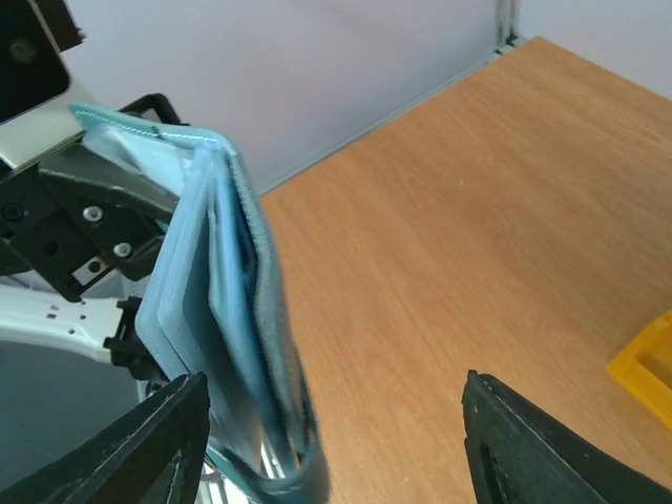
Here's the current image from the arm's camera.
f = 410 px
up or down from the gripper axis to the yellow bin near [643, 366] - down
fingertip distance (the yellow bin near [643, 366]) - 41 centimetres
